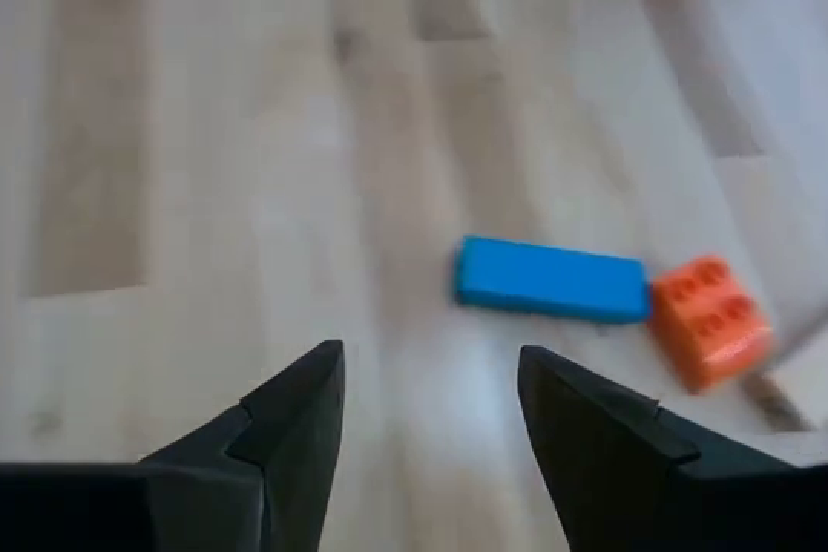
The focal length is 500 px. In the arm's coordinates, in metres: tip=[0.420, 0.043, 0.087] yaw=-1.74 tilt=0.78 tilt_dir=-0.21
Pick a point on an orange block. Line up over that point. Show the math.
Orange block: pixel (710, 319)
Where the gripper would land: (406, 423)
Error right in the image ≈ 0.116 m
Error up in the image ≈ 0.037 m
Image right, in the arm's axes = (cos(yaw), sin(yaw)) = (cos(-1.74), sin(-1.74)) = (-0.168, -0.986)
Image up, in the arm's axes = (-sin(yaw), cos(yaw)) = (0.986, -0.168)
Move = error right × image right + error up × image up = 0.116 × (-0.168, -0.986) + 0.037 × (0.986, -0.168) = (0.017, -0.121) m
Goal = tip + move = (0.420, 0.043) + (0.017, -0.121) = (0.437, -0.078) m
Distance to move = √(0.017² + (-0.121)²) = 0.122 m
Lined up before moving (within 0.02 m)? 0.122 ≥ 0.02, so no
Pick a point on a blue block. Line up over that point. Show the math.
Blue block: pixel (552, 282)
Where the gripper would land: (406, 423)
Error right in the image ≈ 0.057 m
Error up in the image ≈ 0.051 m
Image right, in the arm's axes = (cos(yaw), sin(yaw)) = (cos(-1.74), sin(-1.74)) = (-0.168, -0.986)
Image up, in the arm's axes = (-sin(yaw), cos(yaw)) = (0.986, -0.168)
Move = error right × image right + error up × image up = 0.057 × (-0.168, -0.986) + 0.051 × (0.986, -0.168) = (0.041, -0.065) m
Goal = tip + move = (0.420, 0.043) + (0.041, -0.065) = (0.461, -0.022) m
Distance to move = √(0.041² + (-0.065)²) = 0.077 m
Lined up before moving (within 0.02 m)? 0.077 ≥ 0.02, so no
